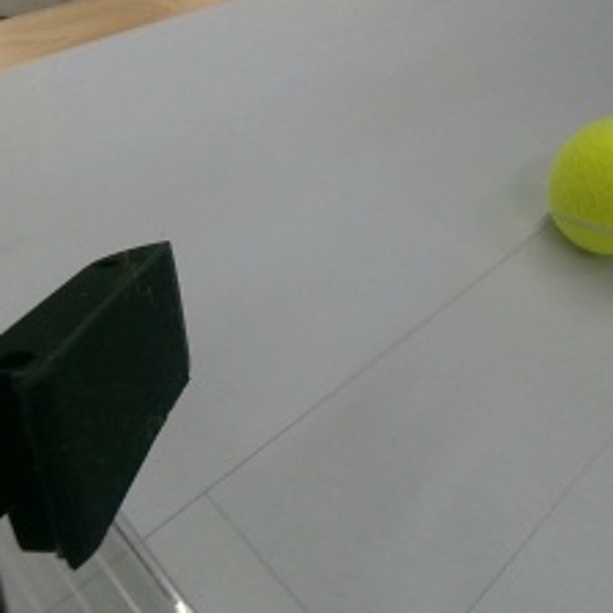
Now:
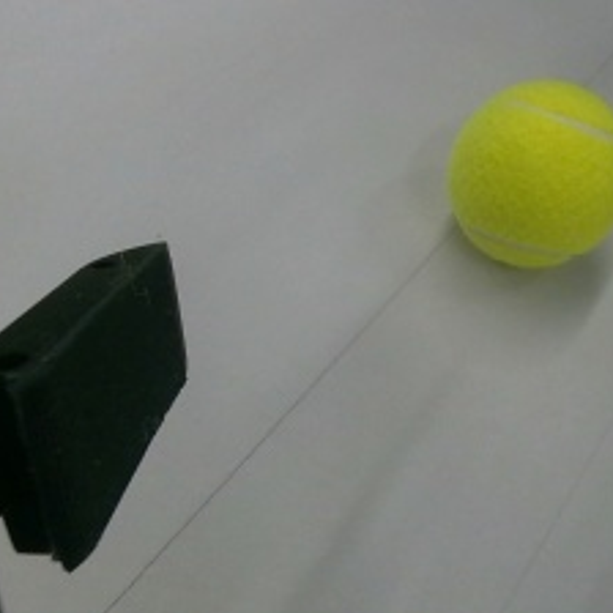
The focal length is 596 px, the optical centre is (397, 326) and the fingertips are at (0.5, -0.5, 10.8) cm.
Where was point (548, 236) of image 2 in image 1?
out of view
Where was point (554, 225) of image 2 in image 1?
out of view
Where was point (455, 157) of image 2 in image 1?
[557, 163]
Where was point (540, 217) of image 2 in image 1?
out of view
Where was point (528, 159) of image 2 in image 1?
out of view
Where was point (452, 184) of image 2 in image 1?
[552, 183]
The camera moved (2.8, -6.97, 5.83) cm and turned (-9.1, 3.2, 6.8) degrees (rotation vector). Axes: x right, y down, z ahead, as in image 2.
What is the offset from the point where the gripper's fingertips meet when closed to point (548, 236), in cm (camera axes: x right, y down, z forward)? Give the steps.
Same point in image 1: out of view, so can't triangulate
Estimated depth ≈ 20.2 cm
Right of the camera = (x - centre x) × depth / focal length = (548 - 397) × 20.2 / 596 = 5.1 cm
Down from the camera = (y - centre y) × depth / focal length = (236 - 326) × 20.2 / 596 = -3.1 cm
Offset = (right, down, depth) - fingertips = (5.1, -3.1, 20.2) - (0.5, -0.5, 10.8) = (4.6, -2.6, 9.4) cm
Is that point where the fingertips would close? no
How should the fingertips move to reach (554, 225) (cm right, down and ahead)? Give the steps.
Same point in image 1: out of view, so can't triangulate
Estimated depth ≈ 19.9 cm
Right of the camera = (x - centre x) × depth / focal length = (554 - 397) × 19.9 / 596 = 5.2 cm
Down from the camera = (y - centre y) × depth / focal length = (225 - 326) × 19.9 / 596 = -3.4 cm
Offset = (right, down, depth) - fingertips = (5.2, -3.4, 19.9) - (0.5, -0.5, 10.8) = (4.7, -2.9, 9.1) cm
Is that point where the fingertips would close? no
